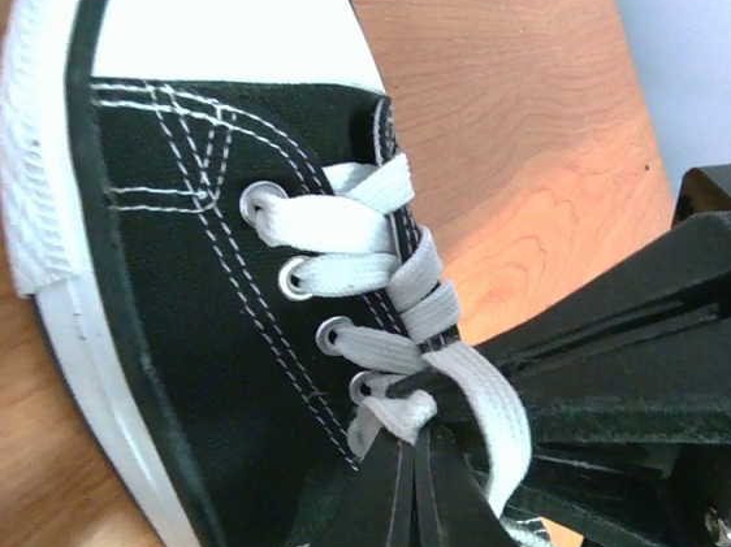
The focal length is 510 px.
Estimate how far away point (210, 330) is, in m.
0.10
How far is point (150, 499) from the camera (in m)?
0.09
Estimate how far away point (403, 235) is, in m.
0.11
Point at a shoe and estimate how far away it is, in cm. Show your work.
Location: (226, 265)
Opposite edges: (44, 331), (408, 176)
Apparent size = √((408 − 44)² + (331 − 176)²) = 396 px
Physical size ≈ 7.6 cm
Distance = focal length × physical size / apparent size = 510 × 7.6 / 396 = 9.8 cm
